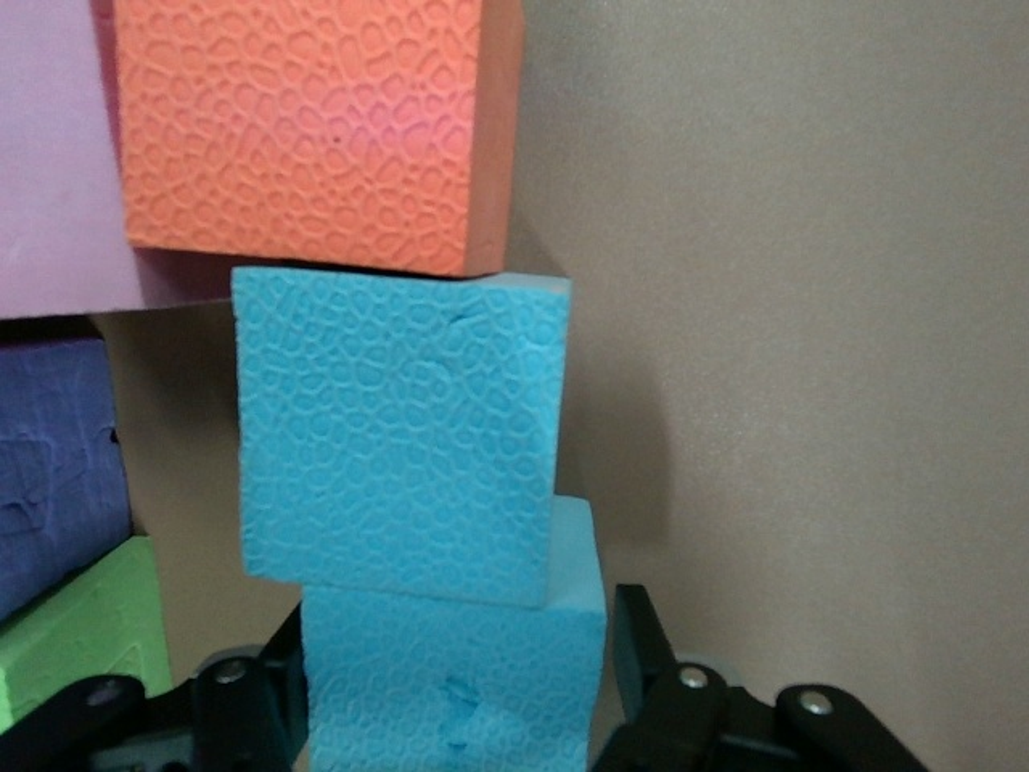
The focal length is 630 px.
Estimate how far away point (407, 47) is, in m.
0.097
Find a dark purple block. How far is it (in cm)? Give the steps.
Position in the image: (50, 467)
Edge pixels: (66, 336), (66, 576)
Apparent size = 576 - 336 = 240 px
Actual size: about 6.2 cm
Distance from the camera = focal length * actual size / apparent size = 630 * 6.2 / 240 = 16.3 cm
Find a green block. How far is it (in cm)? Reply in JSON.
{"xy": [81, 644], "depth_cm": 15.7}
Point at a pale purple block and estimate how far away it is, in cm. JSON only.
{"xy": [50, 160], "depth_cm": 10.6}
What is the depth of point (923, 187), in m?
0.150
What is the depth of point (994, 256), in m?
0.152
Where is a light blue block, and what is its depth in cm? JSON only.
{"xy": [459, 684], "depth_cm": 12.3}
